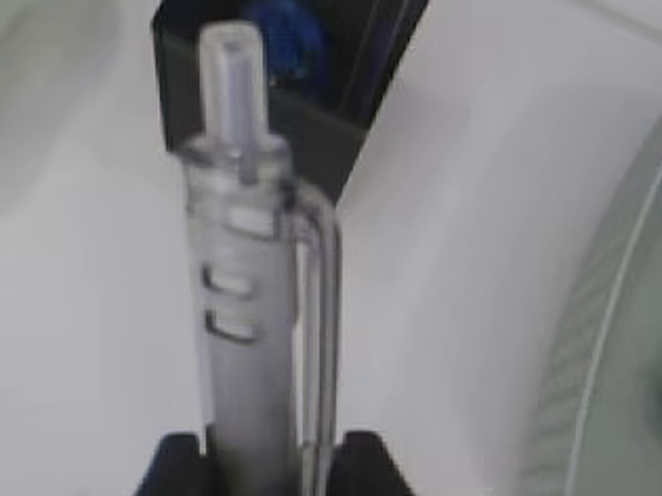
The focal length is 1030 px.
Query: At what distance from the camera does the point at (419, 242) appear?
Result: ~40.5 cm
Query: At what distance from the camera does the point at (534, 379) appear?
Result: ~39.8 cm
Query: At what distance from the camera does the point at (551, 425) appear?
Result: ~33.2 cm
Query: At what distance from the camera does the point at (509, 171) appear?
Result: ~41.6 cm
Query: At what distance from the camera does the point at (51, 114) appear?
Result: ~39.9 cm
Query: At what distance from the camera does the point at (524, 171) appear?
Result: ~41.7 cm
